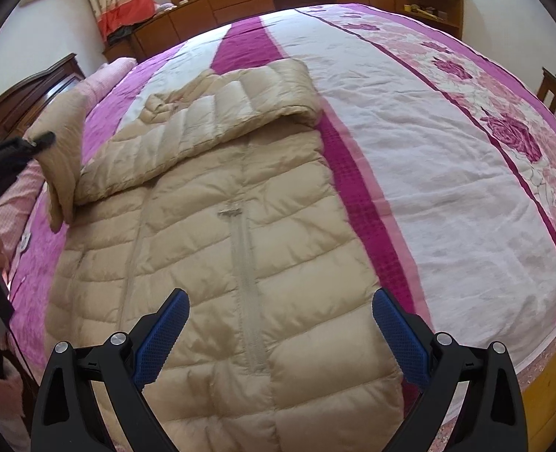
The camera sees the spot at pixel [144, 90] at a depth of 563 mm.
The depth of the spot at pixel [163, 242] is 203 mm.
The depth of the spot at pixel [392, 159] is 210 mm.
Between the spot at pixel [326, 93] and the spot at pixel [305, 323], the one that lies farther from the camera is the spot at pixel [326, 93].
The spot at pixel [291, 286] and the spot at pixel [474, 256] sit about 161 mm from each other.
